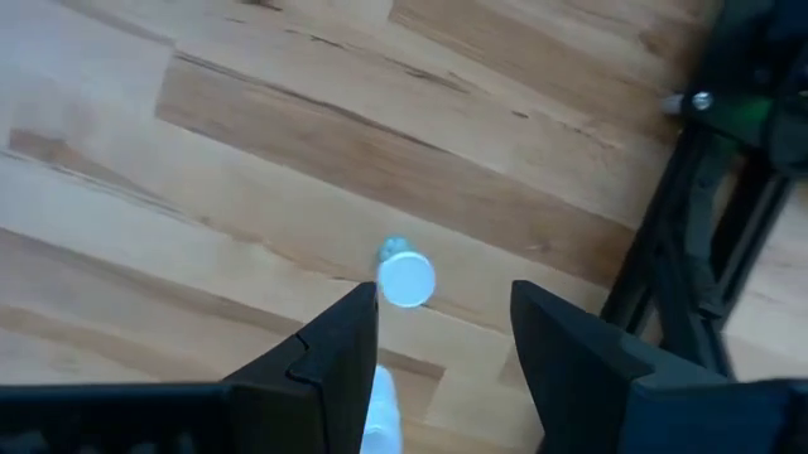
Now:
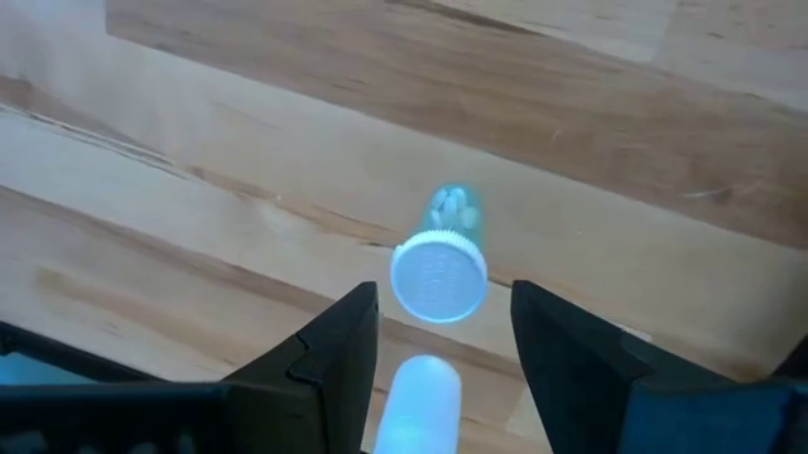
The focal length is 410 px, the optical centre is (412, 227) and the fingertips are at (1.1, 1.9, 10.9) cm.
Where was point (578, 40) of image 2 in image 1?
[468, 157]
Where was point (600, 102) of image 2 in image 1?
[481, 192]
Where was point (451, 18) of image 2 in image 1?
[397, 136]
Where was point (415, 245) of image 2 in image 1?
[395, 260]
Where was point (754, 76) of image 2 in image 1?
[552, 185]
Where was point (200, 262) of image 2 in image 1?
[187, 296]
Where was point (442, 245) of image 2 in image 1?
[414, 257]
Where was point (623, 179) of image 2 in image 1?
[495, 237]
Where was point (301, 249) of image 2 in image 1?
[281, 282]
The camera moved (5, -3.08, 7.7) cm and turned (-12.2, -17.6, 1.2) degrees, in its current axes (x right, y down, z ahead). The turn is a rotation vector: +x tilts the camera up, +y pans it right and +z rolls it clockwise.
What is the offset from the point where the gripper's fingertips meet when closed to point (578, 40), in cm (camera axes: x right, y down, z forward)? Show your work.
Same point in image 1: (468, 157)
Lens distortion: small
With the camera's turn undone = (468, 157) rotated by (12.2, 17.6, -1.2) degrees = (613, 46)
Shift in x = 613 - 578 = 35 px
Pixels from centre = 613 - 412 = 201 px
Depth = (focal length * move right - pixels from centre * move ahead) / shift = (410 * 5 - 201 * 7.7) / 35 = (2050 - 1547.7) / 35 = 502.3 / 35 = 14.4 cm
Right of the camera = (x - centre x) * depth / focal length = (578 - 412) * 14.4 / 410 = 5.8 cm
Down from the camera = (y - centre y) * depth / focal length = (40 - 227) * 14.4 / 410 = -6.6 cm
Offset = (right, down, depth) - fingertips = (5.8, -6.6, 14.4) - (1.1, 1.9, 10.9) = (4.7, -8.5, 3.5) cm
Is that point where the fingertips would close? no
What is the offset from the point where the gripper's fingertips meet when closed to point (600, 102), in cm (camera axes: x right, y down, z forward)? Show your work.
Same point in image 1: (481, 192)
Lens distortion: small
With the camera's turn undone = (481, 192) rotated by (12.2, 17.6, -1.2) degrees = (628, 88)
Shift in x = 628 - 600 = 28 px
Pixels from centre = 628 - 412 = 216 px
Depth = (focal length * move right - pixels from centre * move ahead) / shift = (410 * 5 - 216 * 7.7) / 28 = (2050 - 1663.2) / 28 = 386.8 / 28 = 13.8 cm
Right of the camera = (x - centre x) * depth / focal length = (600 - 412) * 13.8 / 410 = 6.3 cm
Down from the camera = (y - centre y) * depth / focal length = (102 - 227) * 13.8 / 410 = -4.2 cm
Offset = (right, down, depth) - fingertips = (6.3, -4.2, 13.8) - (1.1, 1.9, 10.9) = (5.2, -6.1, 2.9) cm
Is that point where the fingertips would close? no
